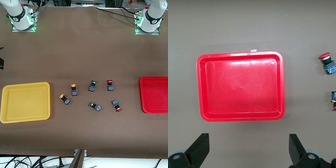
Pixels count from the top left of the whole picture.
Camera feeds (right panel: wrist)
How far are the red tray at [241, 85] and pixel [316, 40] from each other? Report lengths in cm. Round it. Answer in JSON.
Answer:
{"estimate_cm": 34}
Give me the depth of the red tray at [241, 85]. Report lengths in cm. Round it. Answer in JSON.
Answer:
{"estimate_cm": 54}
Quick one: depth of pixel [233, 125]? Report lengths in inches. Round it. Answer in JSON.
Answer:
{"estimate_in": 22}
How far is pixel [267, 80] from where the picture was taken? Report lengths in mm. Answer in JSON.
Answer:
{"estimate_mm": 534}
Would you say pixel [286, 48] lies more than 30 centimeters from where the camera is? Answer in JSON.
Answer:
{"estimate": true}
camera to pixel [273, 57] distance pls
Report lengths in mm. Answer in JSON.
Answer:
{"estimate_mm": 522}
